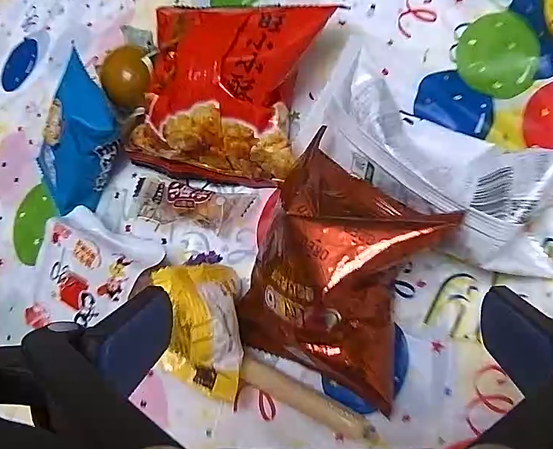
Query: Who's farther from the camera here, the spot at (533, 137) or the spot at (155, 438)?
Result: the spot at (533, 137)
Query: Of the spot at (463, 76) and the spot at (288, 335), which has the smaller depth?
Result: the spot at (288, 335)
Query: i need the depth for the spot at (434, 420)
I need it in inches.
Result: approximately 8.7 inches
